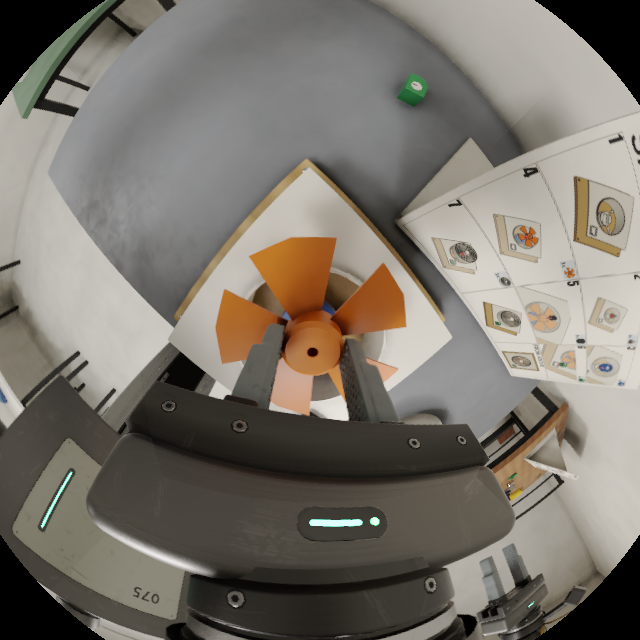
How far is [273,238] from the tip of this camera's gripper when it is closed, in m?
0.104

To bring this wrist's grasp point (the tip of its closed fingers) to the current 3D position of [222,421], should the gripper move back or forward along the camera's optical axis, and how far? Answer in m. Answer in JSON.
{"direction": "back", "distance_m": 0.099}

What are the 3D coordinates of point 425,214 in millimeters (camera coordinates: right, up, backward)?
(115, 115, -218)

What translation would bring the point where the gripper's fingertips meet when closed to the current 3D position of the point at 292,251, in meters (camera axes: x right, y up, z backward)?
(-0.011, 0.057, 0.018)

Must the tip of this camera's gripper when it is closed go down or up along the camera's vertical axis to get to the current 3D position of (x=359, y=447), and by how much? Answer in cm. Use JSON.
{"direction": "down", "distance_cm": 1.8}

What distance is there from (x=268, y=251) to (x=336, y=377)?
0.346ft

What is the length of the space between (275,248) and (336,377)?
0.105 meters

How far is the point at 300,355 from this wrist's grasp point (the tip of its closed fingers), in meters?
0.013

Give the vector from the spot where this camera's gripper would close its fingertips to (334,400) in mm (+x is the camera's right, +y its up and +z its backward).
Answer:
(22, -81, -117)

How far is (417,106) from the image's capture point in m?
0.196

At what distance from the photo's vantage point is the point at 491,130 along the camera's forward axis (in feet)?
0.653

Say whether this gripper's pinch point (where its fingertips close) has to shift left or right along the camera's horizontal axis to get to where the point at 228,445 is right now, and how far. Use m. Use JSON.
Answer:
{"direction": "left", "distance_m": 0.017}

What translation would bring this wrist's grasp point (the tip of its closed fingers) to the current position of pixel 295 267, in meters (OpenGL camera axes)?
(-0.010, 0.048, 0.014)

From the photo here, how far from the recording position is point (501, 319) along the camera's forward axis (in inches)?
10.71

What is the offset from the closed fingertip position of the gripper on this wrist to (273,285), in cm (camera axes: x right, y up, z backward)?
(-2.3, 3.7, 1.4)

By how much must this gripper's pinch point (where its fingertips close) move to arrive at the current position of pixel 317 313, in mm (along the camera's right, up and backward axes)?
(3, 20, 3)

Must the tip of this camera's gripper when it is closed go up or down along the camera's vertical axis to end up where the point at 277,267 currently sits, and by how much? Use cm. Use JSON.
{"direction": "up", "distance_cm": 4.8}

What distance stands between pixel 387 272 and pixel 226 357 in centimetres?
12.4

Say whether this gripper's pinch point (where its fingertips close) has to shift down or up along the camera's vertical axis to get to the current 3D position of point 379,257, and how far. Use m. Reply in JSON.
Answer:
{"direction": "up", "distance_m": 0.074}

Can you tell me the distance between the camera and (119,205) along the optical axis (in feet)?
0.739
